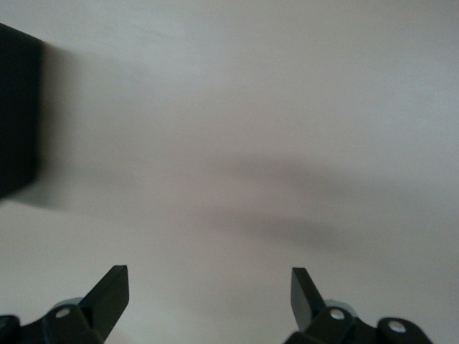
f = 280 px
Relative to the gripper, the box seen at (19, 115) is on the left.
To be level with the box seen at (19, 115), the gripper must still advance 22.7 cm.
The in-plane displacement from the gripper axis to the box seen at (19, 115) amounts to 27.6 cm left and 11.3 cm up.
